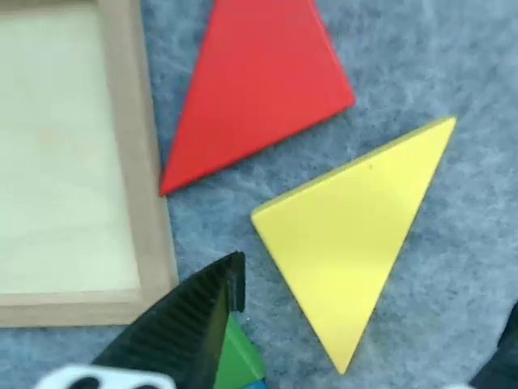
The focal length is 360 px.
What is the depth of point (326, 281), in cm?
11.9
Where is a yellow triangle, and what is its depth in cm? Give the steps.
Location: (356, 235)
Edge pixels: (282, 194), (400, 247)
Size in the image = √((400 - 282)² + (247 - 194)²) = 129 px
Physical size ≈ 4.1 cm
Depth = focal length × physical size / size in the image = 360 × 4.1 / 129 = 11.4 cm
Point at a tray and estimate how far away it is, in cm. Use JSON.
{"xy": [130, 121], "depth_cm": 11.2}
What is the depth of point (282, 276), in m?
0.132
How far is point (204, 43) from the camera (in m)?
0.107
